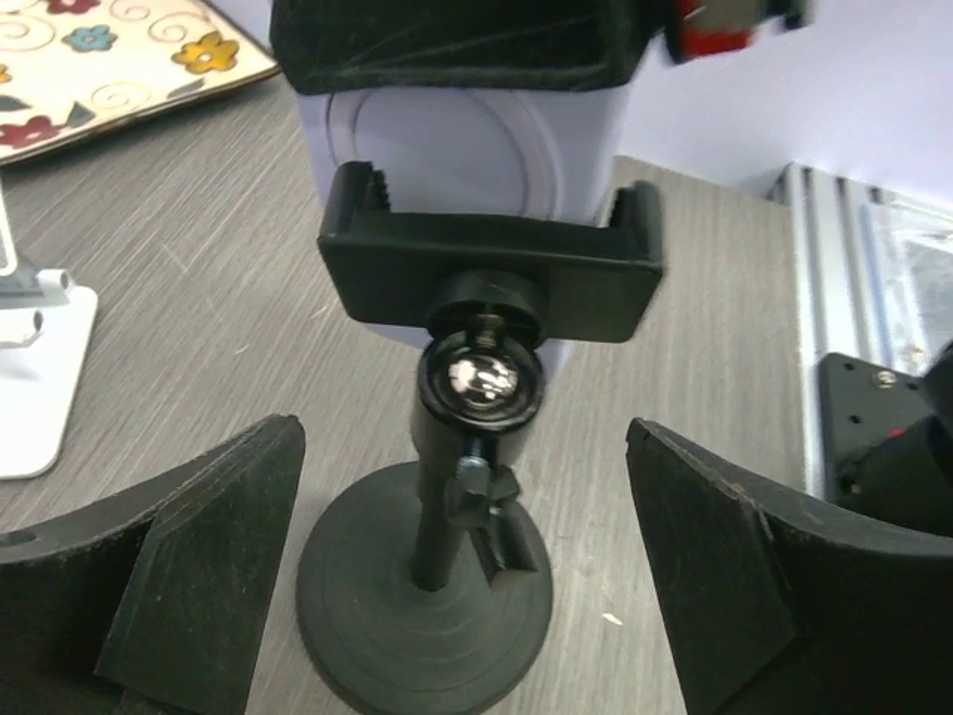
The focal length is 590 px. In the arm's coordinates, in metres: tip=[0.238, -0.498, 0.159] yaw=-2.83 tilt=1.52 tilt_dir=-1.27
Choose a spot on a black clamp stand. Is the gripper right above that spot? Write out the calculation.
Black clamp stand: at (422, 624)
Spot straight below the gripper: (464, 432)
Gap right in the picture ≈ -0.004 m
Gap up in the picture ≈ -0.016 m
Picture right, in the arm's axes = (cos(yaw), sin(yaw)) = (cos(-2.83), sin(-2.83)) = (-0.952, -0.307)
Picture up, in the arm's axes = (-sin(yaw), cos(yaw)) = (0.307, -0.952)
Move = gap right × picture right + gap up × picture up = -0.004 × (-0.952, -0.307) + (-0.016) × (0.307, -0.952) = (-0.001, 0.016) m
Goal = tip + move = (0.238, -0.498) + (-0.001, 0.016) = (0.237, -0.482) m
Length of the move = √((-0.001)² + 0.016²) = 0.016 m
Lined up (within 0.02 m)? 0.016 < 0.02, so yes
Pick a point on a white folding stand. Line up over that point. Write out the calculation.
White folding stand: at (32, 379)
Spot straight below the gripper: (464, 432)
Gap right in the picture ≈ -0.199 m
Gap up in the picture ≈ 0.088 m
Picture right, in the arm's axes = (cos(yaw), sin(yaw)) = (cos(-2.83), sin(-2.83)) = (-0.952, -0.307)
Picture up, in the arm's axes = (-sin(yaw), cos(yaw)) = (0.307, -0.952)
Move = gap right × picture right + gap up × picture up = -0.199 × (-0.952, -0.307) + 0.088 × (0.307, -0.952) = (0.216, -0.023) m
Goal = tip + move = (0.238, -0.498) + (0.216, -0.023) = (0.454, -0.521) m
Length of the move = √(0.216² + (-0.023)²) = 0.217 m
Lined up already (within 0.02 m)? 0.217 ≥ 0.02, so no
